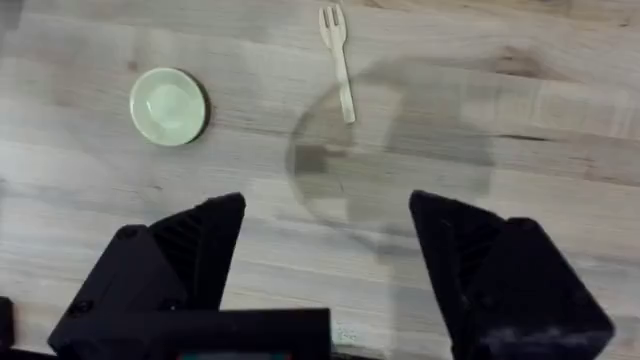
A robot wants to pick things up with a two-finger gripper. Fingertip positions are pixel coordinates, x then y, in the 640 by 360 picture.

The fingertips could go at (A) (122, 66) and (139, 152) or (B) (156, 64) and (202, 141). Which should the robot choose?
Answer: B

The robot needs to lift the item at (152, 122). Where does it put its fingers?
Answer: [[166, 63], [178, 150]]

